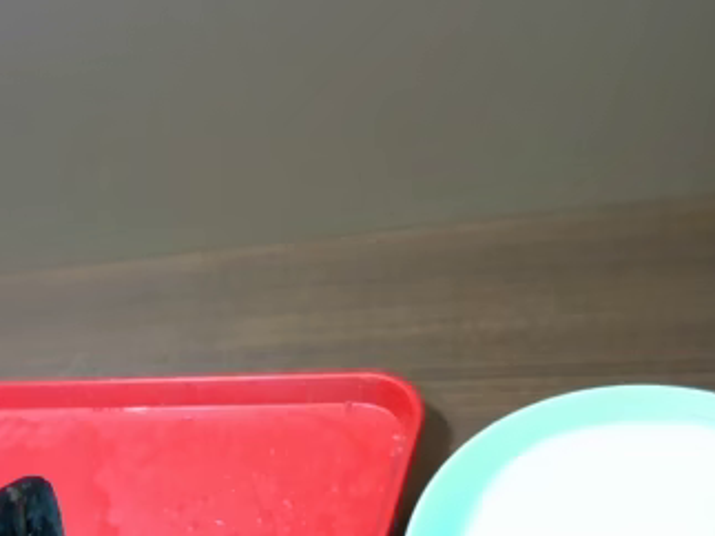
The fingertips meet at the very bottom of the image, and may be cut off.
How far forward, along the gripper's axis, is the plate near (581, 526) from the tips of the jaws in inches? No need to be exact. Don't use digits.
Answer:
six inches
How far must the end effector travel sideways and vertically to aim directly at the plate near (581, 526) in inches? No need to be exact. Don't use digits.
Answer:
three inches right and seven inches down
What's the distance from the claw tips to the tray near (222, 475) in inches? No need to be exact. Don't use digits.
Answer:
thirteen inches
